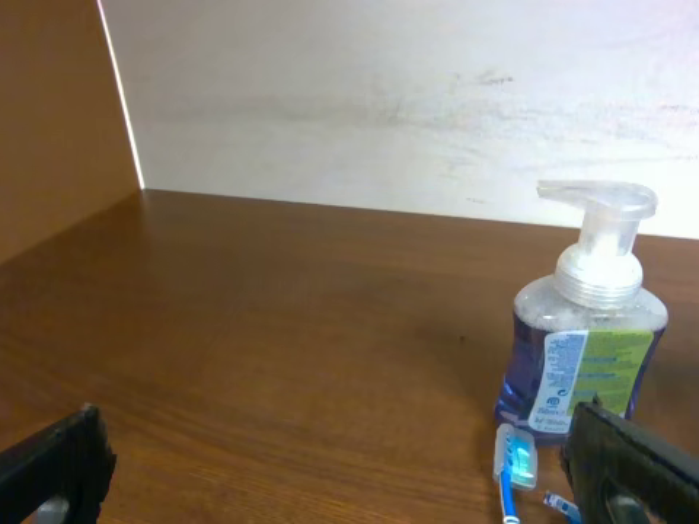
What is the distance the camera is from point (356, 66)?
0.580 metres

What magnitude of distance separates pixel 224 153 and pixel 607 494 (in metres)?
0.683

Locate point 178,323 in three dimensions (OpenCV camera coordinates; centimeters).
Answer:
(-15.8, 5.7, 43.2)

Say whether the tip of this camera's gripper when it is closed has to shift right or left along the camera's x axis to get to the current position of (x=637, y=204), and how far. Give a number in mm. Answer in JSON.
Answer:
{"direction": "right", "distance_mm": 141}

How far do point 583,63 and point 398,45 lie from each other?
8.00 inches

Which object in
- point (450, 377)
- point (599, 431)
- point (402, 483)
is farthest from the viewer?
point (450, 377)

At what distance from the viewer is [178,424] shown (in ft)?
1.075

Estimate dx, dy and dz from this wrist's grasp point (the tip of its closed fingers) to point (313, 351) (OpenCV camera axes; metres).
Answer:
(-0.027, 0.041, 0.298)

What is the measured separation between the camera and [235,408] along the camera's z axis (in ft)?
1.112

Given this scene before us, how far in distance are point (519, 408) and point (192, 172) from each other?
60.2 cm

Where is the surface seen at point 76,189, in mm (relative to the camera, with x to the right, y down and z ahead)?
(-379, -100, 646)

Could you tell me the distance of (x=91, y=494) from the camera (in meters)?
0.087

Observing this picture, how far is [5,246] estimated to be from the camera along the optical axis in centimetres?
55.5

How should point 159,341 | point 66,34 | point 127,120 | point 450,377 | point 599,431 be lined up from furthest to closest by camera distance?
point 127,120
point 66,34
point 159,341
point 450,377
point 599,431

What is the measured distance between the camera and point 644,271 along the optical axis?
49.5 centimetres

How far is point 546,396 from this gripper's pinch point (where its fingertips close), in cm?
22.5

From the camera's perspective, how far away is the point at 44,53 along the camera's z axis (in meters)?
0.579

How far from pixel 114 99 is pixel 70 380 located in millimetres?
488

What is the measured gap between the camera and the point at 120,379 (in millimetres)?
368

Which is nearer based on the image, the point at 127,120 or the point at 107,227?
the point at 107,227

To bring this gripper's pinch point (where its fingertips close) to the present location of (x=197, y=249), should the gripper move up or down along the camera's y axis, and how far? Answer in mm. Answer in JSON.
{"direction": "up", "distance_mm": 49}

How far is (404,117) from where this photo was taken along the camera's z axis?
592mm

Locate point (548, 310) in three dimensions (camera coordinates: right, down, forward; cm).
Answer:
(10.9, 2.7, 26.1)

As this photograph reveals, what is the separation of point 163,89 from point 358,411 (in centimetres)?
56.5

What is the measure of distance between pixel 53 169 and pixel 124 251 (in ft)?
0.529

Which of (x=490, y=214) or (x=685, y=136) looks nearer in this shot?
(x=685, y=136)
